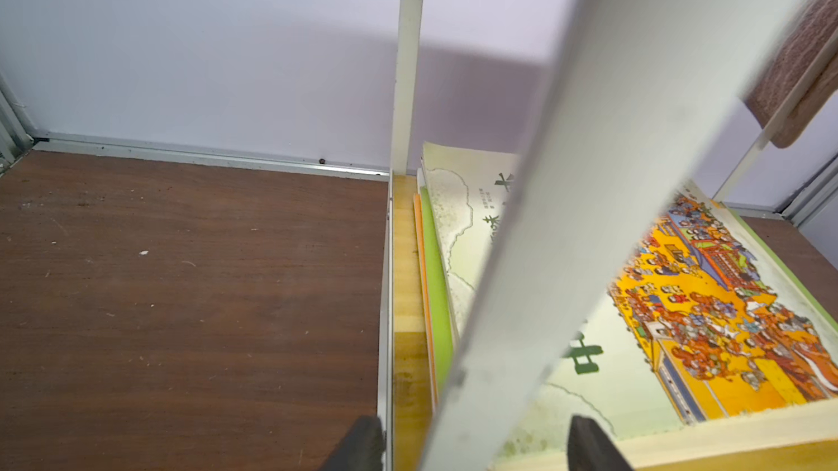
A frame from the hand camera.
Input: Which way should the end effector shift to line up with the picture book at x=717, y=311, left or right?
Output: right
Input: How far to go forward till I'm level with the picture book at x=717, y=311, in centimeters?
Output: 9.9
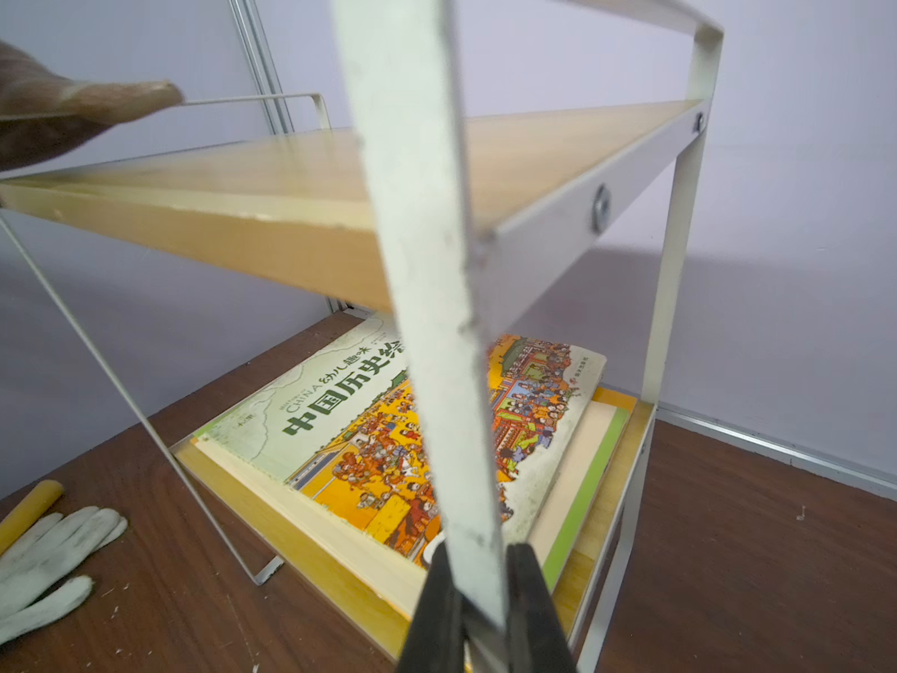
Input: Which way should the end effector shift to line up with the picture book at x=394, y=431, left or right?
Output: left
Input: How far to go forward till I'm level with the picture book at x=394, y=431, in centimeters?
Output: 14.3
